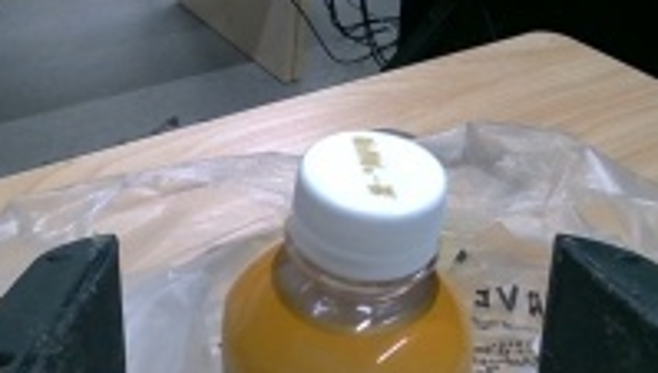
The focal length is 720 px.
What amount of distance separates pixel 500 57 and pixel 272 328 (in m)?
0.484

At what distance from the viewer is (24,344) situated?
0.069 metres

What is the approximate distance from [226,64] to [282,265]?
1.750 m

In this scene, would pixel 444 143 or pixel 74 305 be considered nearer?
pixel 74 305

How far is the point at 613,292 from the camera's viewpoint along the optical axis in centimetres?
8.9

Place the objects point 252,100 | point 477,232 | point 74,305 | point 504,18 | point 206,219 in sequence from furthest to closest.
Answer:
point 252,100
point 504,18
point 477,232
point 206,219
point 74,305

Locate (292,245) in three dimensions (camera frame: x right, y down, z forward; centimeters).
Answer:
(-0.8, 1.2, 14.5)

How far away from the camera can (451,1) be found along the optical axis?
149.3 centimetres

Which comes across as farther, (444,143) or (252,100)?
(252,100)

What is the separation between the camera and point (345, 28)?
1.857m

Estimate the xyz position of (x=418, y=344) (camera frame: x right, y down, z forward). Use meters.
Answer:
(0.018, 0.033, 0.148)

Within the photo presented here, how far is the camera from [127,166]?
1.387 feet

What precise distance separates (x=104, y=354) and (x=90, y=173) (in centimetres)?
34.3

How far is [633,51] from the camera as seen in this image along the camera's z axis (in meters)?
1.497

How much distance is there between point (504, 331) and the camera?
1.080 feet

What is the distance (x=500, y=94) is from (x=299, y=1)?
1.220 metres

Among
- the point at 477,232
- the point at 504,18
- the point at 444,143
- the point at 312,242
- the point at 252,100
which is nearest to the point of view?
the point at 312,242

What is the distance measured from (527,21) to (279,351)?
158.4cm

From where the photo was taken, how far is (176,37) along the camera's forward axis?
1.953 meters

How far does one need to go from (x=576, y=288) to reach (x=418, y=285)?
2.07 inches

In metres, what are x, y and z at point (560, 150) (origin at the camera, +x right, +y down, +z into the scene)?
(0.096, -0.015, 0.314)

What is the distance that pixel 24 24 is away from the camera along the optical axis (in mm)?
1938

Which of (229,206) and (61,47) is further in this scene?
(61,47)
